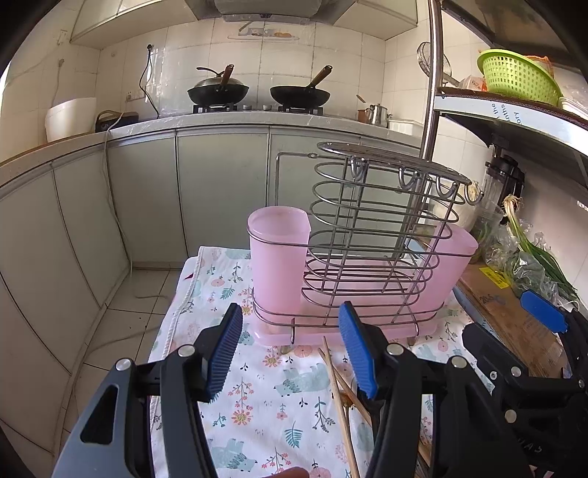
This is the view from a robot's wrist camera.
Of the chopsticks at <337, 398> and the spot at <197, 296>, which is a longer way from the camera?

the spot at <197, 296>

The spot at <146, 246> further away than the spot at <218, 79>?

yes

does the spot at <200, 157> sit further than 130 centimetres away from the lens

no

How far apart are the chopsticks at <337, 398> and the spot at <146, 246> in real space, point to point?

114.5 centimetres

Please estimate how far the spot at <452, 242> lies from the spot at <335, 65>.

150.0 centimetres

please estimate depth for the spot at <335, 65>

109.7 centimetres

